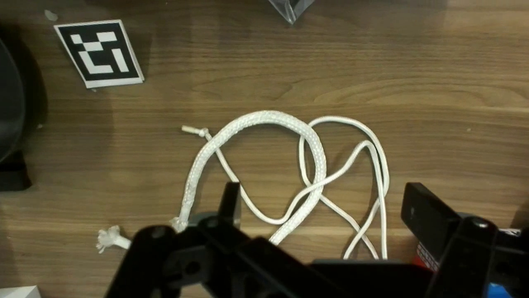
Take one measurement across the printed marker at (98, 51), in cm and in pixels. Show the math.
Physical size ≈ 6.7 cm
Opposite edges: (87, 22), (112, 85)
Size in the image = √((112 - 87)² + (85 - 22)²) = 68 px
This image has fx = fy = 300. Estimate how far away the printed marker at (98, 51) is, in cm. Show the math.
Distance = focal length × physical size / size in the image = 300 × 6.7 / 68 = 29.6 cm
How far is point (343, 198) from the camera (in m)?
0.398
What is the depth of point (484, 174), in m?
0.388
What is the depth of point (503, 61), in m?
0.338
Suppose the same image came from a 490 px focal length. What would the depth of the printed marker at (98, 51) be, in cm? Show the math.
Distance = focal length × physical size / size in the image = 490 × 6.7 / 68 = 48.3 cm
